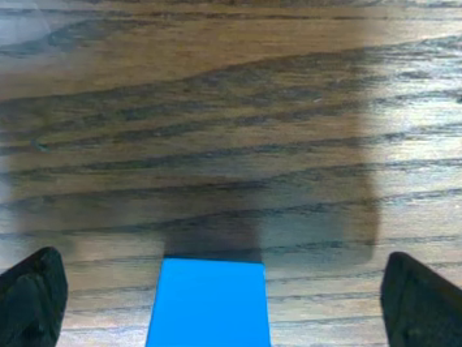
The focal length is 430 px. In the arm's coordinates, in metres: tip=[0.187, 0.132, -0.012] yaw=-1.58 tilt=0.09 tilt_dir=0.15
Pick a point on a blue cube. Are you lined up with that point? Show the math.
Blue cube: at (208, 322)
Going straight down, the gripper lands at: (218, 276)
Gap right in the picture ≈ -0.001 m
Gap up in the picture ≈ -0.004 m
Picture right, in the arm's axes = (cos(yaw), sin(yaw)) = (cos(-1.58), sin(-1.58)) = (-0.009, -1.000)
Picture up, in the arm's axes = (-sin(yaw), cos(yaw)) = (1.000, -0.009)
Move = gap right * picture right + gap up * picture up = -0.001 * (-0.009, -1.000) + (-0.004) * (1.000, -0.009) = (-0.004, 0.001) m
New position = tip + move = (0.187, 0.132) + (-0.004, 0.001) = (0.183, 0.133) m
Distance to move = sqrt((-0.004)^2 + 0.001^2) = 0.004 m
Lined up (within 0.02 m)? 0.004 < 0.02, so yes
